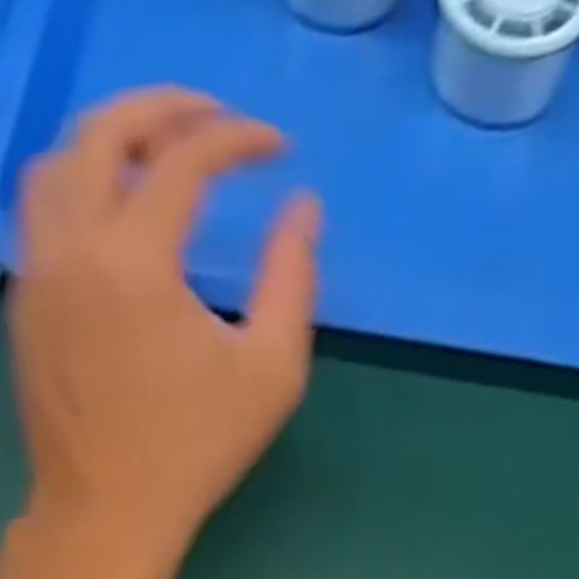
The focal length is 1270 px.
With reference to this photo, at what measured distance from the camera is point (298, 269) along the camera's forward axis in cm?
39.9

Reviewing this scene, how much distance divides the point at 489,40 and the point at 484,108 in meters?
0.053

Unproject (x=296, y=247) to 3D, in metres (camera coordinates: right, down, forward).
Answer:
(0.002, -0.013, 0.402)

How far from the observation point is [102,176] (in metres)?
0.383

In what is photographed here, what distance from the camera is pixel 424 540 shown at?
46.8 cm

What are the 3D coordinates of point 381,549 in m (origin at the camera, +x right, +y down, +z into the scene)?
(0.035, 0.097, 0.471)

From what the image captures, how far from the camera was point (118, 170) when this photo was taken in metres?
0.384

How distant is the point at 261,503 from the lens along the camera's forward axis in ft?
1.581

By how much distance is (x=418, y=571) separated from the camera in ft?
1.531

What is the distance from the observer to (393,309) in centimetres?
56.0

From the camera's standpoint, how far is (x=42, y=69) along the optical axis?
0.510 meters

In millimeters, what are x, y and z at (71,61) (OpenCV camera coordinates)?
(-87, -91, 521)

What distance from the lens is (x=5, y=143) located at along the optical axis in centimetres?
49.4
